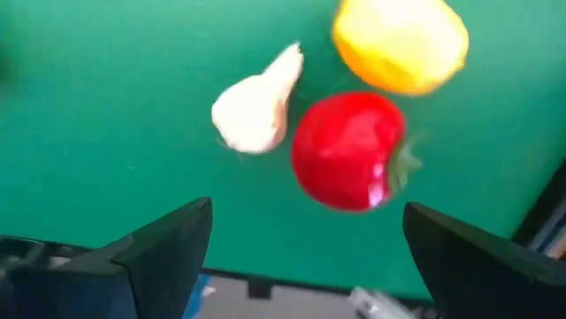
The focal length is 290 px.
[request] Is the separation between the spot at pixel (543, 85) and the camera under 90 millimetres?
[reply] No.
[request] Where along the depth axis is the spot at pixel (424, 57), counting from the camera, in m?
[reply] 0.13 metres.
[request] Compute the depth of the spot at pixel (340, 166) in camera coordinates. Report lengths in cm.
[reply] 14 centimetres.
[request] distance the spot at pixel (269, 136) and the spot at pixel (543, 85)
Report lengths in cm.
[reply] 17 centimetres.
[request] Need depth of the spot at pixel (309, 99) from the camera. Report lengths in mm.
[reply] 191 millimetres.
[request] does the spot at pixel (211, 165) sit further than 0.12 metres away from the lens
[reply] Yes.
